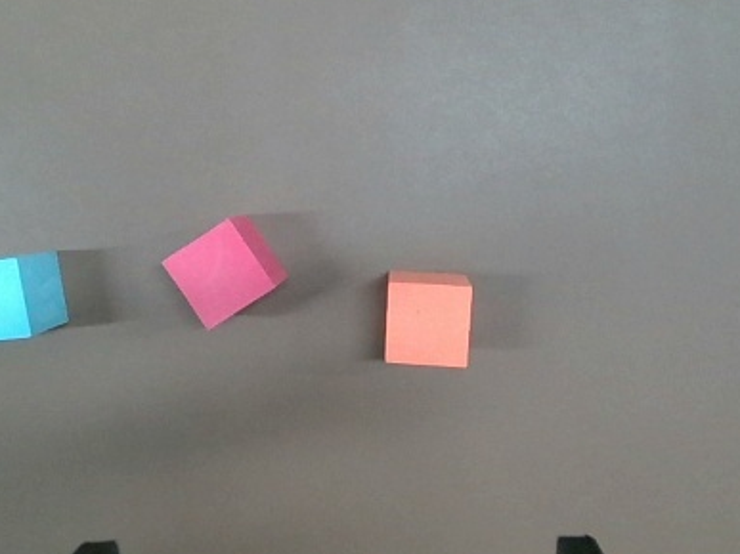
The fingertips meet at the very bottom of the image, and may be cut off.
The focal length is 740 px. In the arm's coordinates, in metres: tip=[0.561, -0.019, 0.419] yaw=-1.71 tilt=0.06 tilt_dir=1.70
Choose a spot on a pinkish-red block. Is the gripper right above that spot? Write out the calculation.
Pinkish-red block: pixel (226, 268)
Where the gripper would land: (398, 298)
Offset right in the image ≈ -0.120 m
Offset up in the image ≈ 0.022 m
Image right, in the arm's axes = (cos(yaw), sin(yaw)) = (cos(-1.71), sin(-1.71)) = (-0.139, -0.990)
Image up, in the arm's axes = (-sin(yaw), cos(yaw)) = (0.990, -0.139)
Move = offset right × image right + offset up × image up = -0.120 × (-0.139, -0.990) + 0.022 × (0.990, -0.139) = (0.038, 0.116) m
New position = tip + move = (0.561, -0.019) + (0.038, 0.116) = (0.599, 0.097) m
Distance to move = √(0.038² + 0.116²) = 0.122 m
Lined up (within 0.02 m)? 0.122 ≥ 0.02, so no
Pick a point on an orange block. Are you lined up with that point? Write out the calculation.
Orange block: pixel (427, 304)
Where the gripper would land: (398, 298)
Offset right in the image ≈ 0.020 m
Offset up in the image ≈ -0.004 m
Image right, in the arm's axes = (cos(yaw), sin(yaw)) = (cos(-1.71), sin(-1.71)) = (-0.139, -0.990)
Image up, in the arm's axes = (-sin(yaw), cos(yaw)) = (0.990, -0.139)
Move = offset right × image right + offset up × image up = 0.020 × (-0.139, -0.990) + (-0.004) × (0.990, -0.139) = (-0.007, -0.019) m
New position = tip + move = (0.561, -0.019) + (-0.007, -0.019) = (0.554, -0.038) m
Distance to move = √((-0.007)² + (-0.019)²) = 0.02025 m
Lined up (within 0.02 m)? 0.02025 ≥ 0.02, so no
